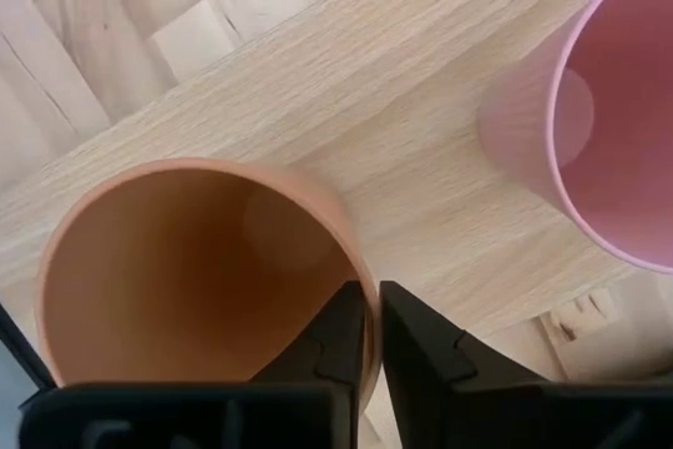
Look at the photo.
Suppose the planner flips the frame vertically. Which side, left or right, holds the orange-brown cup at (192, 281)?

left

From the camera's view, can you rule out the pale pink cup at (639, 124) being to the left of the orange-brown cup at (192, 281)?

yes

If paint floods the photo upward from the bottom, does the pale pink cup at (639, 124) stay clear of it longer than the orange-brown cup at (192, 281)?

yes

